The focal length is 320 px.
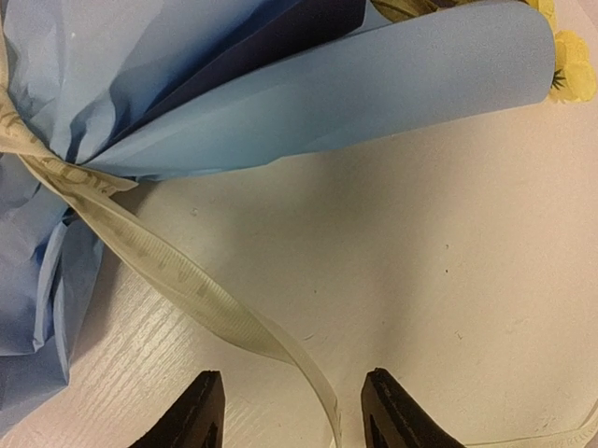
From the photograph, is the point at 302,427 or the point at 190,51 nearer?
the point at 190,51

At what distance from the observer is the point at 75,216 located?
3.14 inches

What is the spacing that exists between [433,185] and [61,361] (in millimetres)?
186

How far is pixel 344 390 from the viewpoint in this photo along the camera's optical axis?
14.5 cm

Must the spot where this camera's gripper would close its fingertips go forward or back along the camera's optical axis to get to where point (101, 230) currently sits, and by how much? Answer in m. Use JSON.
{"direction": "back", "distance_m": 0.019}

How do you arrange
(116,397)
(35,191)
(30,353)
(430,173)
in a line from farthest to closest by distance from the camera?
(430,173), (116,397), (30,353), (35,191)

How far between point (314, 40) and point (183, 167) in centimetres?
5.3

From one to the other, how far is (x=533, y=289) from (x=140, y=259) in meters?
0.23

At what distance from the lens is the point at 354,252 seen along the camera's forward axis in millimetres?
146

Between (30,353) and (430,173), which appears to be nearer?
(30,353)

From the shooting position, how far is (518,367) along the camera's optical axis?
169mm

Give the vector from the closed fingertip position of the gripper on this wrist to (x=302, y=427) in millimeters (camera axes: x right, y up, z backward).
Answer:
(3, -52, -47)

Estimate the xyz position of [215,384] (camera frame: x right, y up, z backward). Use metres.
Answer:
(-0.024, -0.050, -0.091)

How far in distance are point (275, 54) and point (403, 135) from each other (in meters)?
0.09

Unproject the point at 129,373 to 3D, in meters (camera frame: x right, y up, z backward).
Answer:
(-0.076, -0.069, -0.125)

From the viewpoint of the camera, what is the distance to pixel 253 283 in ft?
0.45

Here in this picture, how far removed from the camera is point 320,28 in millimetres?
80

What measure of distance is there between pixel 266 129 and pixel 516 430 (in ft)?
0.90

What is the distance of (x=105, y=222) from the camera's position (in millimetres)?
76

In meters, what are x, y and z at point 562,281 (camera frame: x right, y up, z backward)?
(0.201, -0.042, -0.178)

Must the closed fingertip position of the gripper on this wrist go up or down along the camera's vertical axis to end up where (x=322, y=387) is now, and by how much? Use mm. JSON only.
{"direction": "down", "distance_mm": 28}

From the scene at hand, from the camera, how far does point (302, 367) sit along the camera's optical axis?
0.14 meters

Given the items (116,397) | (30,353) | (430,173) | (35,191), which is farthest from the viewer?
(430,173)

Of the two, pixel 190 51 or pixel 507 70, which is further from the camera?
pixel 507 70

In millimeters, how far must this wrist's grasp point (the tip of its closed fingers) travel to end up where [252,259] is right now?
59

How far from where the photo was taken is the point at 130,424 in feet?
0.41

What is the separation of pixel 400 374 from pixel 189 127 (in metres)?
0.15
